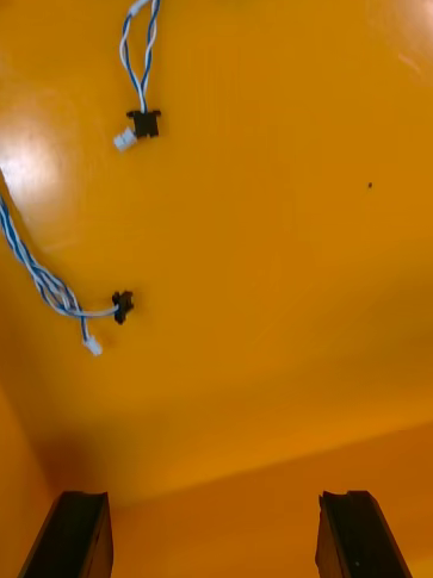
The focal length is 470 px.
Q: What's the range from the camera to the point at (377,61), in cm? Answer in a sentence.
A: The point at (377,61) sits about 17.7cm away.
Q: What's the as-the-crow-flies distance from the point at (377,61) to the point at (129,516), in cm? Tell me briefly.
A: Estimated: 23.2cm.
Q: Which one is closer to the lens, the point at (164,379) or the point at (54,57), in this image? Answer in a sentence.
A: The closer one is the point at (54,57).
